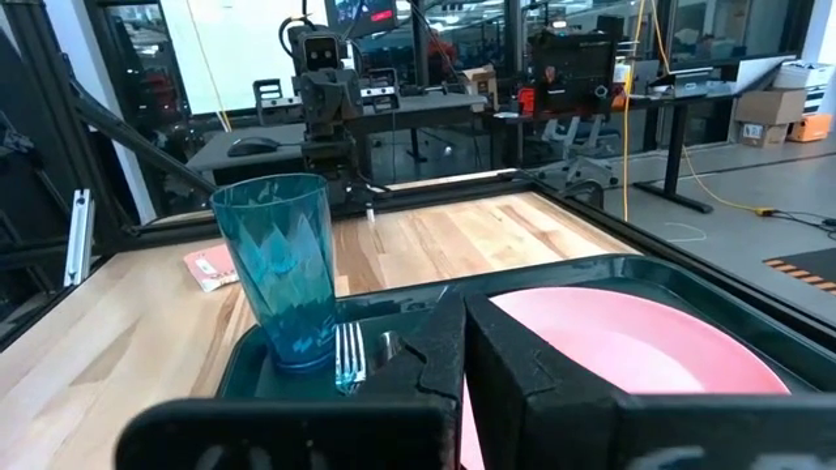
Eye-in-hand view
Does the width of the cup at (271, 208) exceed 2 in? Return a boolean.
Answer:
True
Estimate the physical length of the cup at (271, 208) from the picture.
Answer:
6.7 in
